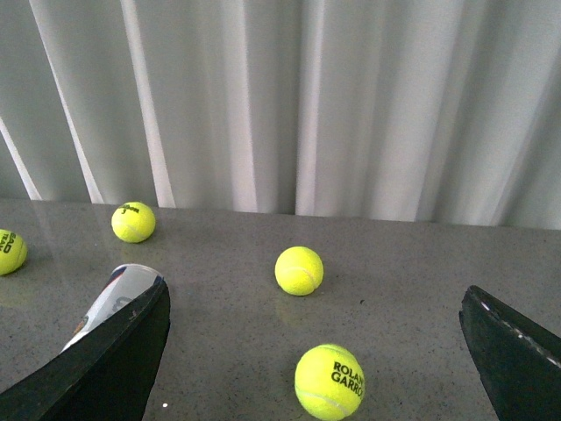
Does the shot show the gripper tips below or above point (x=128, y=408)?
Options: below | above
above
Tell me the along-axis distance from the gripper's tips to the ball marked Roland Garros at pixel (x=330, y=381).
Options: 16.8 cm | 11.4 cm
11.4 cm
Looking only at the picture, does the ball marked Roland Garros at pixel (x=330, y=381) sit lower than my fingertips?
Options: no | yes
yes
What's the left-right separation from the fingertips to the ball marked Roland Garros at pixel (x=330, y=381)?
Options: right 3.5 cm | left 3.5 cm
right 3.5 cm
